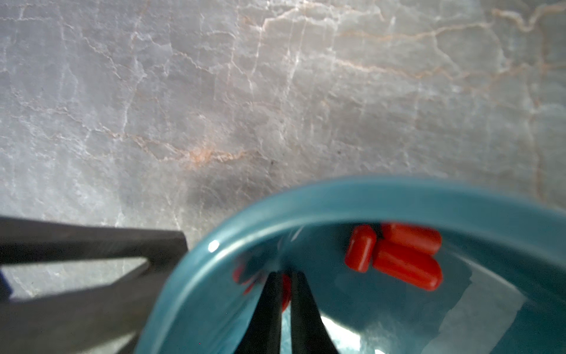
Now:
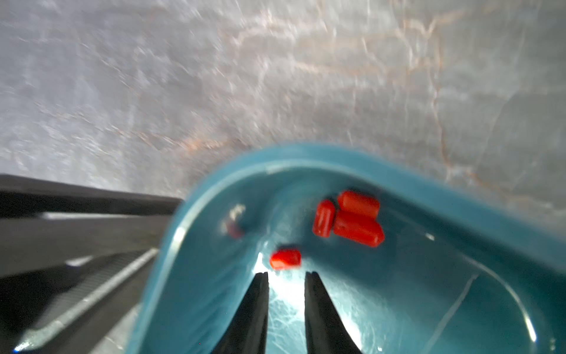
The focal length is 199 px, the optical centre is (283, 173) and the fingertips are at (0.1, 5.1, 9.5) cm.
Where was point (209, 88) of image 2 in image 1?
[222, 86]
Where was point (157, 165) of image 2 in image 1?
[156, 177]
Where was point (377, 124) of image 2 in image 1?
[446, 145]
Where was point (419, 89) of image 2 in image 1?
[509, 102]
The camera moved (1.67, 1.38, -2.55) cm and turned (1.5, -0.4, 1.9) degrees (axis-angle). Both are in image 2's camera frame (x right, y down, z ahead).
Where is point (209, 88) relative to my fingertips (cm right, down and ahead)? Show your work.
Same point in image 1: (222, 86)
Lens distortion: small
Without the rotation = (222, 86) rotated by (-1.5, 0.4, -1.9) degrees = (221, 94)
Shift in x = 221 - 209 = 12 px
Pixels from centre = 221 - 283 = -62 px
Depth = (focal length * move right - pixels from centre * move ahead) / shift = (199 * 1.67 - (-62) * (-2.55)) / 12 = (332.33 - 158.1) / 12 = 174.23 / 12 = 14.5 cm
Right of the camera ~ -5.4 cm
Down from the camera ~ -5.8 cm
From the fingertips = (right, down, depth) - fingertips = (-5.4, -5.8, 14.5) - (0.1, 5.1, 9.5) = (-5.5, -10.9, 5.0) cm
Between the fingers? no
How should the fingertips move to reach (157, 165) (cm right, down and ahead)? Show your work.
Same point in image 1: (156, 177)
Lens distortion: small
Without the rotation = (156, 177) rotated by (-1.5, 0.4, -1.9) degrees = (158, 186)
Shift in y = 186 - 165 = 21 px
Pixels from centre = 186 - 173 = 13 px
Depth = (focal length * move down - pixels from centre * move ahead) / shift = (199 * 1.38 - 13 * (-2.55)) / 21 = (274.62 - (-33.15)) / 21 = 307.77 / 21 = 14.7 cm
Right of the camera = (x - centre x) * depth / focal length = (157 - 283) * 14.7 / 199 = -9.3 cm
Down from the camera = (y - centre y) * depth / focal length = (165 - 173) * 14.7 / 199 = -0.6 cm
From the fingertips = (right, down, depth) - fingertips = (-9.3, -0.6, 14.7) - (0.1, 5.1, 9.5) = (-9.4, -5.7, 5.2) cm
Between the fingers? no
